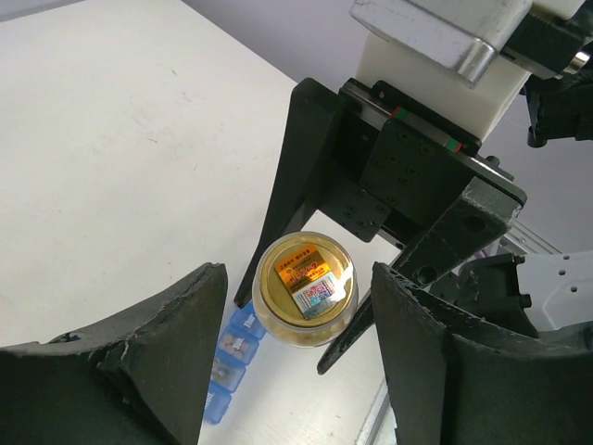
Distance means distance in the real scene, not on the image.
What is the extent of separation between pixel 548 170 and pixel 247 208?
481 millimetres

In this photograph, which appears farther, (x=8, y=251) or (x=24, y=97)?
(x=24, y=97)

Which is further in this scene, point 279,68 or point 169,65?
point 279,68

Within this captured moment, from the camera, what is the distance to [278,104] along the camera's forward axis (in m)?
0.605

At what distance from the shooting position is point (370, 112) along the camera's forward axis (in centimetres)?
15.3

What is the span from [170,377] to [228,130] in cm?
48.9

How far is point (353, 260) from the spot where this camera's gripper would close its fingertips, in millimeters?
347

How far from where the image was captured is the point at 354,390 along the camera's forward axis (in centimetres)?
39.7

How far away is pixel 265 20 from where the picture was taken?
0.654 meters

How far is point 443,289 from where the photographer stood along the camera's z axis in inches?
19.51

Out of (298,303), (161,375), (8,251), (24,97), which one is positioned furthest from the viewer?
(24,97)

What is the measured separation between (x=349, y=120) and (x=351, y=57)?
518mm

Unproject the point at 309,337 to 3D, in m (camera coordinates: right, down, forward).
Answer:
(0.005, 0.044, 0.144)

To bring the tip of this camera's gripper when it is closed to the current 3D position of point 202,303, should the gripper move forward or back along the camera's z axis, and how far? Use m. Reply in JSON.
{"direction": "back", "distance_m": 0.034}

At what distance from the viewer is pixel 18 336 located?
1.068 ft

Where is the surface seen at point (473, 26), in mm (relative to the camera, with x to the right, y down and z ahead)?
(44, -50, 91)

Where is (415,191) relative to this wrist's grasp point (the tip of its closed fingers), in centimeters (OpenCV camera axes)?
(5.3, -3.4, 1.3)

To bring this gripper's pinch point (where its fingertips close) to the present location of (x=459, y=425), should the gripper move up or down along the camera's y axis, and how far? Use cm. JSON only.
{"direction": "down", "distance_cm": 2.1}

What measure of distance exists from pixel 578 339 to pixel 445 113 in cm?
30.4

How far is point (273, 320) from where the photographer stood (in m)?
0.141

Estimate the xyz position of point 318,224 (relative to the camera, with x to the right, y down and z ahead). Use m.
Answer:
(0.029, -0.002, 0.499)

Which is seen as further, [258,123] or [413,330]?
[258,123]

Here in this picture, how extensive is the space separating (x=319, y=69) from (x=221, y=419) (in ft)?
1.890

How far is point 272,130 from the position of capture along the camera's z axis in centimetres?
56.9

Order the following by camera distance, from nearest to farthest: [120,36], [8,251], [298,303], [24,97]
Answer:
[298,303] < [8,251] < [24,97] < [120,36]

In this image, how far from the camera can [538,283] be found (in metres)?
0.337

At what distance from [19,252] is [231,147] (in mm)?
282
